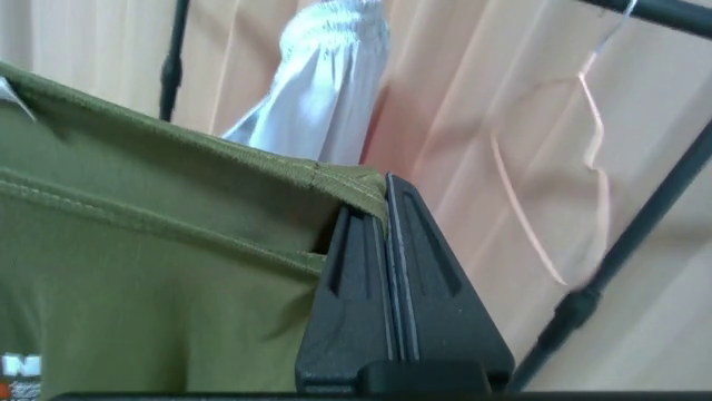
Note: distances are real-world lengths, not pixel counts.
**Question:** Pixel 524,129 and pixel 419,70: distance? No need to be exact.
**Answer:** They're about 0.20 metres apart.

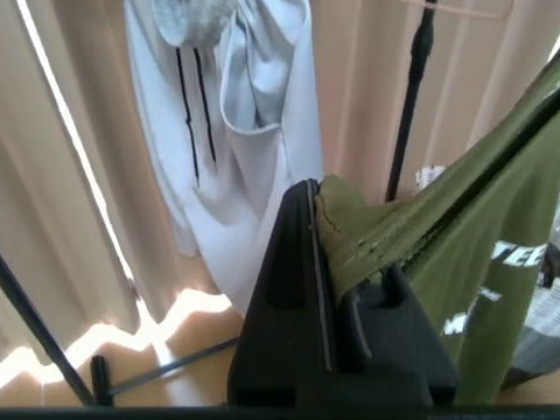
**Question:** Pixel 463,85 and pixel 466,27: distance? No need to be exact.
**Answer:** They're about 0.16 metres apart.

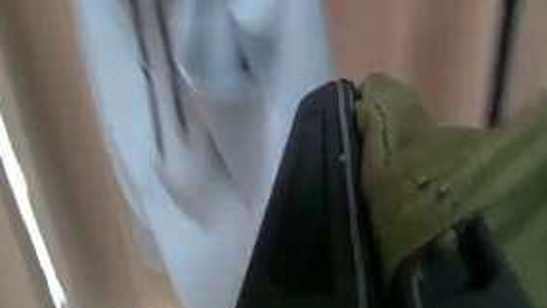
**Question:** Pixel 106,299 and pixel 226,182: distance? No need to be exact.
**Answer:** They're about 0.58 metres apart.

